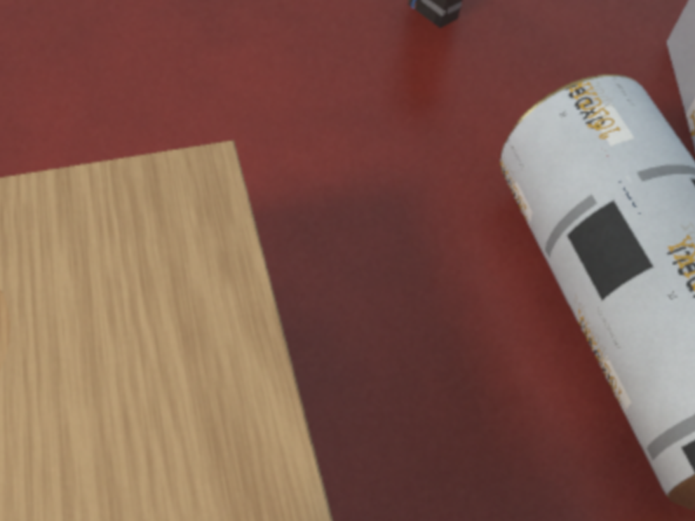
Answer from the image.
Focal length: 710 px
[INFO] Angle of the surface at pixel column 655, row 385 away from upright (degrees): 21
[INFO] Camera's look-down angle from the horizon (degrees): 54
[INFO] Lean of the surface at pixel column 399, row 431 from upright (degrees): 90
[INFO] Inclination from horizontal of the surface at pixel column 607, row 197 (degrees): 38
